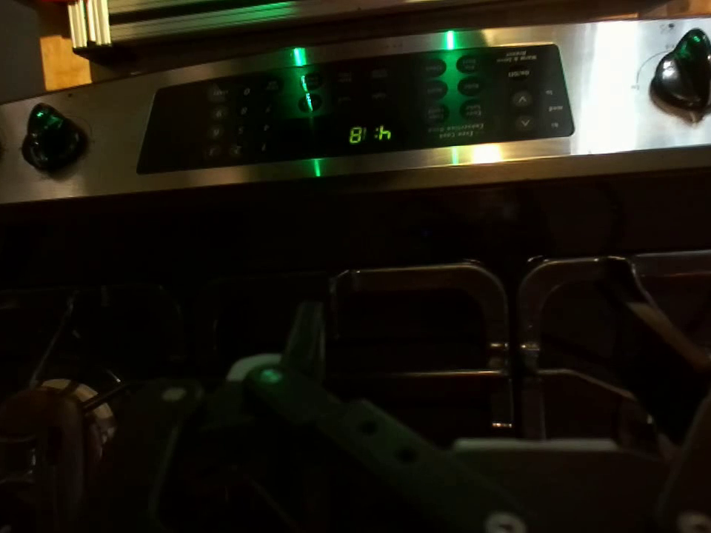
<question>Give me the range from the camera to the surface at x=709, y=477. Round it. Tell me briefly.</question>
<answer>Depth: 8 cm.</answer>
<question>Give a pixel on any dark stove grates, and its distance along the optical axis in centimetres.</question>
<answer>x=421, y=275, 34 cm</answer>
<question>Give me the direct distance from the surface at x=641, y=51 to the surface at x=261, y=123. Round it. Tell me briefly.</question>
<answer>Roughly 24 cm in a straight line.</answer>
